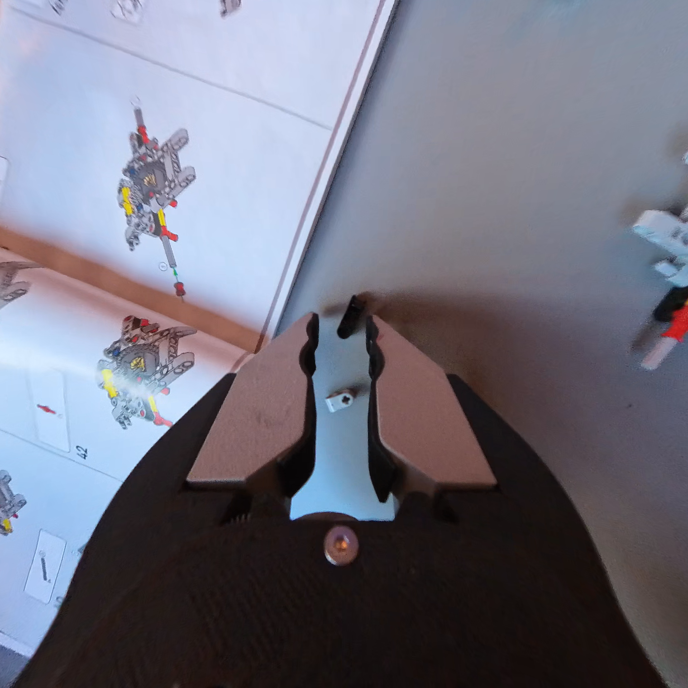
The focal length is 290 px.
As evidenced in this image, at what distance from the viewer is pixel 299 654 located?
0.039m

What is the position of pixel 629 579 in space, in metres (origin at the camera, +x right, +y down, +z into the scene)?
(0.157, 0.130, 0.159)

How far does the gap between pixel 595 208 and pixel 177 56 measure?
219 mm

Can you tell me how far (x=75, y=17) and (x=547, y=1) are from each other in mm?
229

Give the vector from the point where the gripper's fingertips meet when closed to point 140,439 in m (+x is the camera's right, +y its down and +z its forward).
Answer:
(-0.101, 0.062, -0.009)

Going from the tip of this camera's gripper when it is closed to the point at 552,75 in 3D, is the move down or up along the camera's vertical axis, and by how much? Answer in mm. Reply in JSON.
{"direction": "up", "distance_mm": 110}

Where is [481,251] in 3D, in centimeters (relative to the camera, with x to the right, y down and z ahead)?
(7.0, -4.7, 14.7)

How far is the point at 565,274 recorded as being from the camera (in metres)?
0.144

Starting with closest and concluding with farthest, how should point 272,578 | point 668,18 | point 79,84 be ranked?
1. point 272,578
2. point 668,18
3. point 79,84

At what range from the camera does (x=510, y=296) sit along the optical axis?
148 mm

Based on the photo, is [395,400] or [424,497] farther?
[395,400]

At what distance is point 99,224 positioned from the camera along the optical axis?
15.7cm

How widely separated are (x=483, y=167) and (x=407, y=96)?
1.98 inches

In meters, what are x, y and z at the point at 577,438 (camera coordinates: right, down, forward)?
(0.124, 0.050, 0.153)

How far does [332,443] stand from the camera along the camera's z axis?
0.166 m

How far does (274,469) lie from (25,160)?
0.728 feet

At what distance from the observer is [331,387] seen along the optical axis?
16.2cm

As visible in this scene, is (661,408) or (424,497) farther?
(661,408)

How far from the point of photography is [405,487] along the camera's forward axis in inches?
2.69

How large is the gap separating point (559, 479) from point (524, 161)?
165 mm

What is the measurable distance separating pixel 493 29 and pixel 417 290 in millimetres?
124

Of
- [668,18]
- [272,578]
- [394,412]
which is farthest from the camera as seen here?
[668,18]

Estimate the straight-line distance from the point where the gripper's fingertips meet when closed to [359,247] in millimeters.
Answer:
37

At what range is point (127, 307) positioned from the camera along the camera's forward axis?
5.59 inches

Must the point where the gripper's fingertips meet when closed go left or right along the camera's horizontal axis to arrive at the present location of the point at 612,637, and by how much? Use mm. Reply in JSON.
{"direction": "right", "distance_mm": 40}

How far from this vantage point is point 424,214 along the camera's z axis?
147 mm

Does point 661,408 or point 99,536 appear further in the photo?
point 661,408
